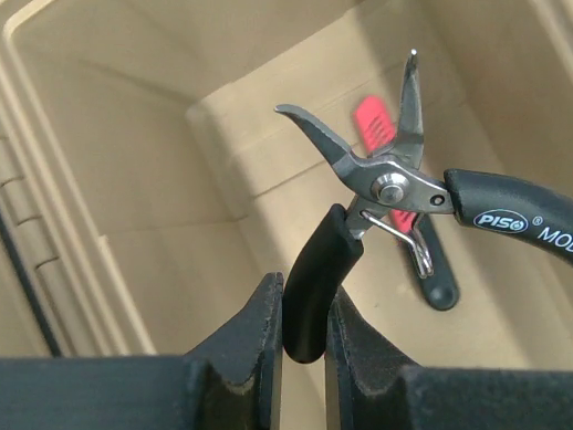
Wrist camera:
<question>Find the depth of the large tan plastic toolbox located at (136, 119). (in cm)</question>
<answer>27.8 cm</answer>
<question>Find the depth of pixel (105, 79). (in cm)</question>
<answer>26.2 cm</answer>
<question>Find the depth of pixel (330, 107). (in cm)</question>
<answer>32.7 cm</answer>
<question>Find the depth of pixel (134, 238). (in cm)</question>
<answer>21.8 cm</answer>
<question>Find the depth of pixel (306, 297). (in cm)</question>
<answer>11.0 cm</answer>
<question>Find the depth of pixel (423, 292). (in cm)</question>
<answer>29.8 cm</answer>
